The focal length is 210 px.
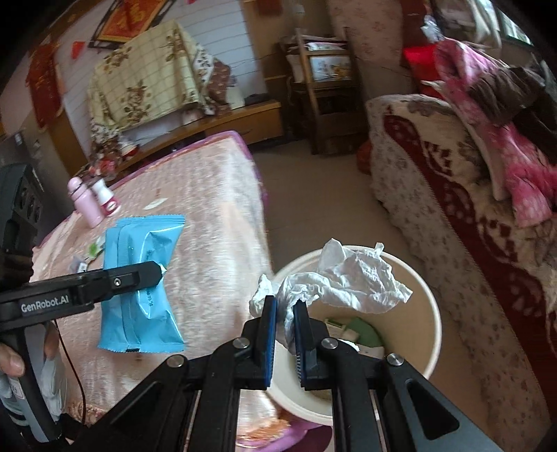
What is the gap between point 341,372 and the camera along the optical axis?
62 millimetres

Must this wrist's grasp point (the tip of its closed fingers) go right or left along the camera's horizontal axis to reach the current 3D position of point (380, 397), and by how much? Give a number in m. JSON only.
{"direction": "right", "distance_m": 0.035}

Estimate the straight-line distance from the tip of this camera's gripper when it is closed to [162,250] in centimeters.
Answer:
10.8

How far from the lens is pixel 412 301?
28.4cm

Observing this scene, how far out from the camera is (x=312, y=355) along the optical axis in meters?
0.075

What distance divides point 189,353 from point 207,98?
163.4 centimetres

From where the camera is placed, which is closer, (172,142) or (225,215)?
(225,215)

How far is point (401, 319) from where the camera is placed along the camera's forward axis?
0.325 m

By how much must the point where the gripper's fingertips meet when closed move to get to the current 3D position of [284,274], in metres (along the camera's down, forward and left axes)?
(0.009, 0.200, -0.003)

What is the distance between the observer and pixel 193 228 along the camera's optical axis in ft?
1.056

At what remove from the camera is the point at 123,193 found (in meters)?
0.571

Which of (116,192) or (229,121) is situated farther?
(229,121)

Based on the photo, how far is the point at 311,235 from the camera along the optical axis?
2.947 feet

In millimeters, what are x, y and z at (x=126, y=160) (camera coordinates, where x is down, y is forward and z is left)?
(-652, 1241, 1206)

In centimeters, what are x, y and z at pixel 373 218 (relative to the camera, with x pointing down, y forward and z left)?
(-11.8, 88.8, -40.8)

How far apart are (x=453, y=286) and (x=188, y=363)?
0.656 metres

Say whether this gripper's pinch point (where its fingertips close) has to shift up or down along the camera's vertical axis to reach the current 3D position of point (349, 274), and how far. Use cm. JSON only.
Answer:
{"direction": "up", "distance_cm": 1.9}

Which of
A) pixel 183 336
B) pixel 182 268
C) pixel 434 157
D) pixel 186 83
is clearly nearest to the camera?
pixel 183 336

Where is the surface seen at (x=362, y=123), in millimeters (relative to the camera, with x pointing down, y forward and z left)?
(-813, 1190, -540)

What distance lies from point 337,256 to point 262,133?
1.502m

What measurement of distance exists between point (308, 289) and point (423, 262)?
0.750 metres

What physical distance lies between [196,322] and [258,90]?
1.779m

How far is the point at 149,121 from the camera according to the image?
1.310 m

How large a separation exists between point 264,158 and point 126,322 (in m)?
1.567

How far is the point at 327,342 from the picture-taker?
79 mm

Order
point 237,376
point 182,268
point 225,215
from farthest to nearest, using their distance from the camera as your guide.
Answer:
point 225,215
point 182,268
point 237,376

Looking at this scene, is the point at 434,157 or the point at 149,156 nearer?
the point at 434,157
